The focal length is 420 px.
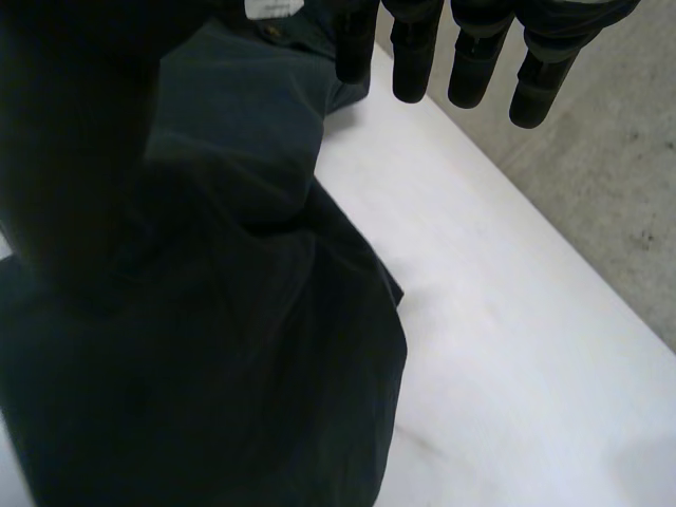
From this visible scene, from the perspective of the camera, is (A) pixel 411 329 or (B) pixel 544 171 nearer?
(A) pixel 411 329

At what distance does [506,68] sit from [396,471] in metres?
0.64

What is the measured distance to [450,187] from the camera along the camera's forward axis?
1.534ft

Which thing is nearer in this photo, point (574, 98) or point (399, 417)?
point (399, 417)

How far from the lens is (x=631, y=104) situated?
0.54 metres

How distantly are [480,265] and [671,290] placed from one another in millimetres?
338

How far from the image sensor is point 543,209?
0.62m

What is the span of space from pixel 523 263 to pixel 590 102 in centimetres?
29.4

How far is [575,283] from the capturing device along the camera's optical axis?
495 mm

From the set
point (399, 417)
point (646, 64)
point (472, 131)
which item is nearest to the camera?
point (399, 417)

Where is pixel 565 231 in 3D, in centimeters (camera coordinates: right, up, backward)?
(33.7, 2.6, -60.3)

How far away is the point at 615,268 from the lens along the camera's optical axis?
56.6 cm

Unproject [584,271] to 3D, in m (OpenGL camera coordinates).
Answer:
(0.334, -0.029, -0.552)

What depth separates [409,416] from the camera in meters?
0.22

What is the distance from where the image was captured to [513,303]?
36.2cm

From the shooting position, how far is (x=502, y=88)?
0.65 meters

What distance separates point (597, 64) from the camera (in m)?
0.56

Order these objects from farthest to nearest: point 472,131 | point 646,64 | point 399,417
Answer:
point 472,131 → point 646,64 → point 399,417

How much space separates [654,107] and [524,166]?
0.556 ft

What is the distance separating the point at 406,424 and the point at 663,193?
0.51 m

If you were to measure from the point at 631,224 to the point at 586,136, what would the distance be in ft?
0.44

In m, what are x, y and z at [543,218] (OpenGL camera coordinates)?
(0.310, 0.047, -0.615)

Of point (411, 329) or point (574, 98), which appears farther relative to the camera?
point (574, 98)
